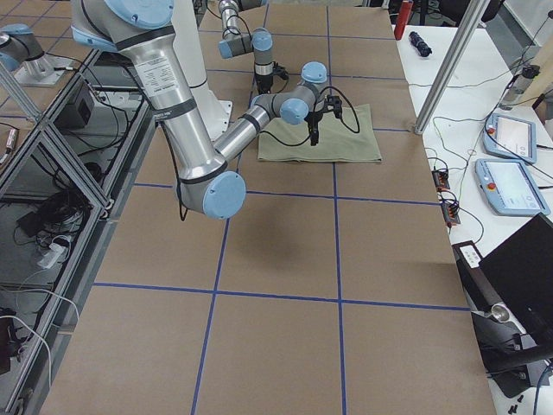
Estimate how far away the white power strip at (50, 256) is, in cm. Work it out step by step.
Physical span: about 17.1 cm
Edge pixels: (40, 266), (59, 245)
Span in the image = sqrt((59 - 40)^2 + (266 - 245)^2) = 28 px
Focal length: about 320 px
Distance from the camera = focal length * physical span / span in the image = 320 * 17.1 / 28 = 195.4 cm
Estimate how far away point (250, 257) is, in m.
1.089
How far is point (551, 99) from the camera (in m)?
1.808
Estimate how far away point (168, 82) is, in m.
0.627
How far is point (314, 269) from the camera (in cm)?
106.4
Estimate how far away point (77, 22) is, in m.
0.632
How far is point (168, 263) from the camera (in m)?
1.076
